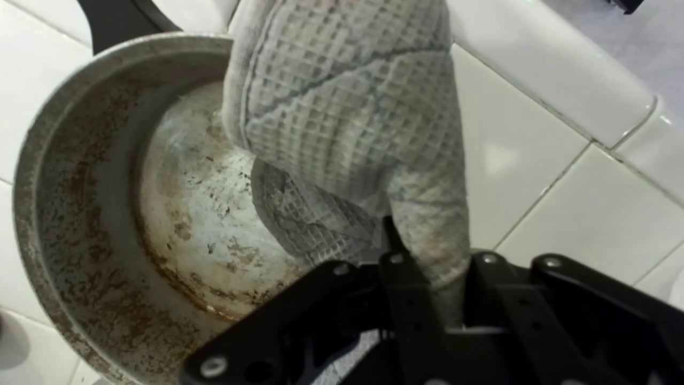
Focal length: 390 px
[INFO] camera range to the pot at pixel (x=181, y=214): 8 in.
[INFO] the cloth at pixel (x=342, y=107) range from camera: 4 in.
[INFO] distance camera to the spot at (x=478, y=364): 3 in.
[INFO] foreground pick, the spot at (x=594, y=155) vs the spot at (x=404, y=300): The spot at (x=404, y=300).
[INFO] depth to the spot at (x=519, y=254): 11 in.
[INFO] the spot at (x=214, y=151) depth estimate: 8 in.
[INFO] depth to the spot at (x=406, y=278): 4 in.
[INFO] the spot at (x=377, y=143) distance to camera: 4 in.
